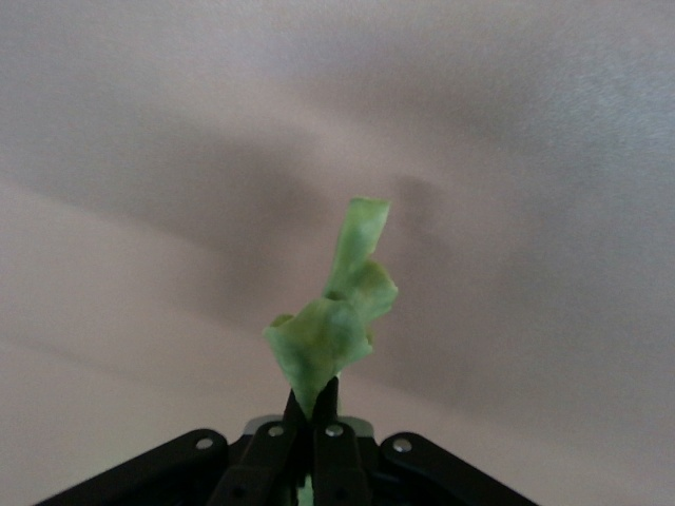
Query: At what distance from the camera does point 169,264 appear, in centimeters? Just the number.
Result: 23.5
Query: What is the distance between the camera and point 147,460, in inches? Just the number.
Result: 4.1
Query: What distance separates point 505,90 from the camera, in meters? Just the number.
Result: 0.173
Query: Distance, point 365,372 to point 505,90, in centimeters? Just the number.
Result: 18.2
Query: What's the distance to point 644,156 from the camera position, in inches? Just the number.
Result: 7.1
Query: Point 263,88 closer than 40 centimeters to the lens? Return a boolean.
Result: True
